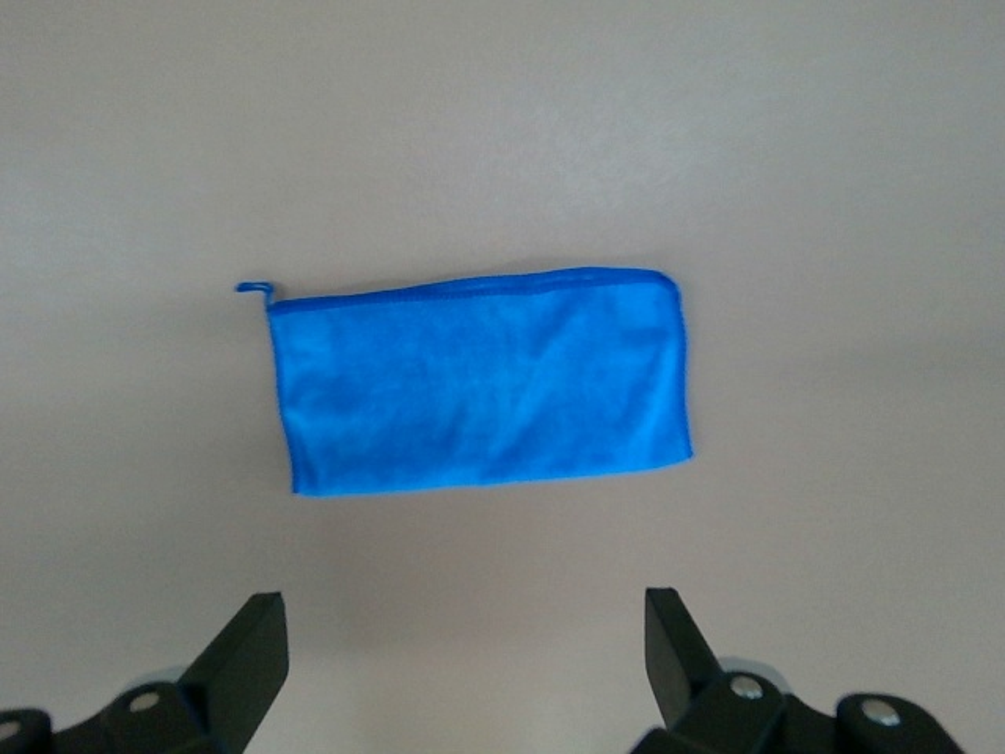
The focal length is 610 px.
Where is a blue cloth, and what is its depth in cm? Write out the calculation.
Position in the image: (545, 376)
Edges: (279, 389), (683, 368)
Apparent span = √((683 - 279)² + (389 - 368)²) = 405 px
True span ≈ 28.9 cm
Depth = focal length × true span / apparent span = 610 × 28.9 / 405 = 43.5 cm
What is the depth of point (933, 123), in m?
0.389
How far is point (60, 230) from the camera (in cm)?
41.4
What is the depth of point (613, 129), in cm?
39.3
